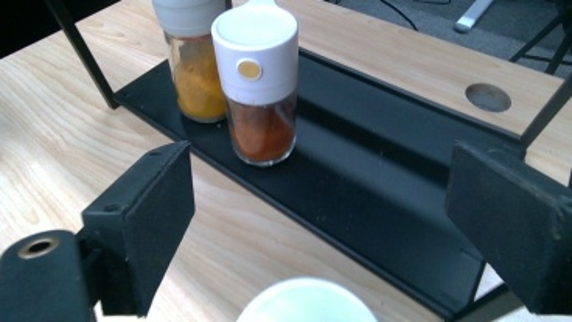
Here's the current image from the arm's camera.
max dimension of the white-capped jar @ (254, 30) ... 5.2 in
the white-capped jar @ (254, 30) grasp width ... 2.1 in
